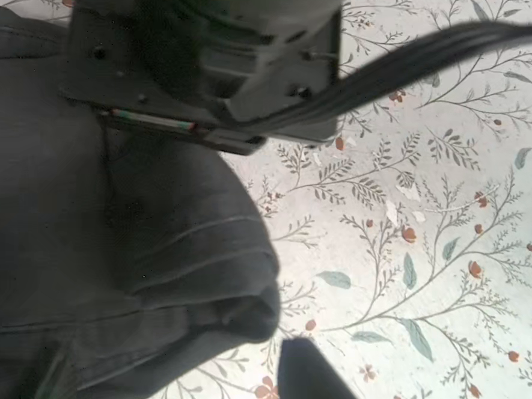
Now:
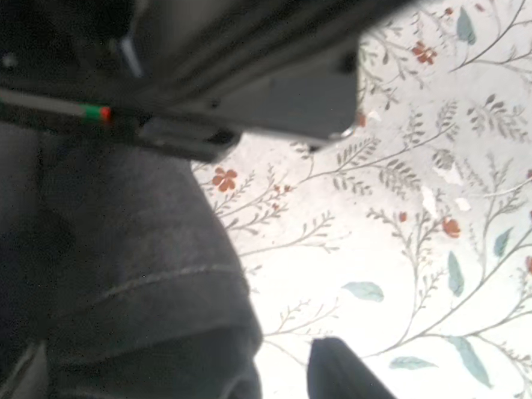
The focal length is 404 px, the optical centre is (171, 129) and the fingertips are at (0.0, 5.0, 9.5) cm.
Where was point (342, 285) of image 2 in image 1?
[318, 273]
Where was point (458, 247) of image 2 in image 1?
[413, 250]
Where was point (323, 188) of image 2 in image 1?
[306, 197]
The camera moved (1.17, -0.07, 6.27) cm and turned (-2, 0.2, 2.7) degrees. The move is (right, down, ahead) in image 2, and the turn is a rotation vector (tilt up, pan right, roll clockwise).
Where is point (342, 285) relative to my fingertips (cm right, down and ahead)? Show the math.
Match in image 1: (318, 273)
Lens distortion: small
Without the rotation = (318, 273) rotated by (2, -0.2, -2.7) degrees = (321, 250)
Shift in y = 250 - 285 = -35 px
Pixels from centre = 250 - 129 = 121 px
Depth = (focal length * move down - pixels from centre * move ahead) / shift = (404 * (-0.07) - 121 * 6.27) / (-35) = (-28.28 - 758.67) / (-35) = -786.95 / (-35) = 22.5 cm
Right of the camera: about 9.5 cm
Down from the camera: about 8.1 cm
From the fingertips = (right, down, depth) - fingertips = (9.5, 8.1, 22.5) - (0.0, 5.0, 9.5) = (9.5, 3.1, 13.0) cm
Would closing now pinch that exact spot? no
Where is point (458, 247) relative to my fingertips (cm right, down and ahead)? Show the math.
Match in image 1: (413, 250)
Lens distortion: small
Without the rotation = (413, 250) rotated by (2, -0.2, -2.7) degrees = (414, 223)
Shift in x = 414 - 458 = -44 px
Pixels from centre = 414 - 171 = 243 px
Depth = (focal length * move right - pixels from centre * move ahead) / shift = (404 * 1.17 - 243 * 6.27) / (-44) = (472.68 - 1523.61) / (-44) = -1050.93 / (-44) = 23.9 cm
Right of the camera: about 17.0 cm
Down from the camera: about 6.5 cm
From the fingertips = (right, down, depth) - fingertips = (17.0, 6.5, 23.9) - (0.0, 5.0, 9.5) = (17.0, 1.5, 14.4) cm
Would closing now pinch that exact spot? no
